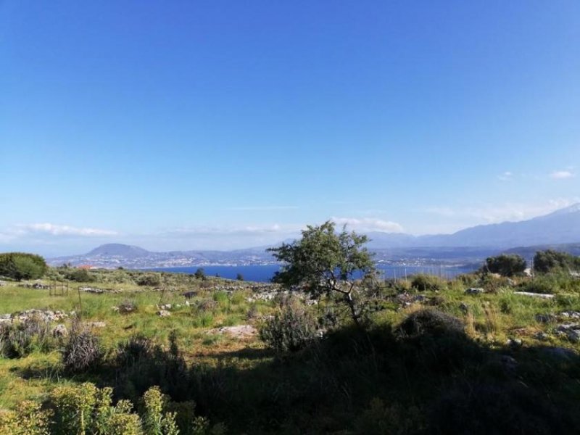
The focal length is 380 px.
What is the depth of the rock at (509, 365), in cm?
575.8
